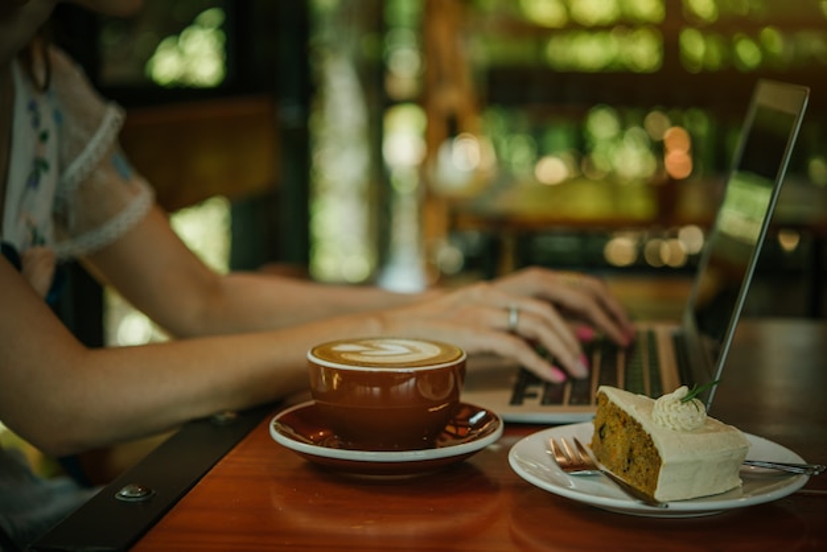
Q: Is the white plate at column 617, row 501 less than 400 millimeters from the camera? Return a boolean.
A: False
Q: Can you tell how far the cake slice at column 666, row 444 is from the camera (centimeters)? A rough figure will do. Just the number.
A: 107
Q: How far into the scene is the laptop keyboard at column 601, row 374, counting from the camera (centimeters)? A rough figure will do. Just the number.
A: 142
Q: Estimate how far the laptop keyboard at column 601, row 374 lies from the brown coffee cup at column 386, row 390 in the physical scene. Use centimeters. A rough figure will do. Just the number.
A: 32
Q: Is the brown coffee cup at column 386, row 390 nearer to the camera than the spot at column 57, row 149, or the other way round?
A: brown coffee cup at column 386, row 390
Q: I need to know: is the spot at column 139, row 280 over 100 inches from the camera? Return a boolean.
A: False
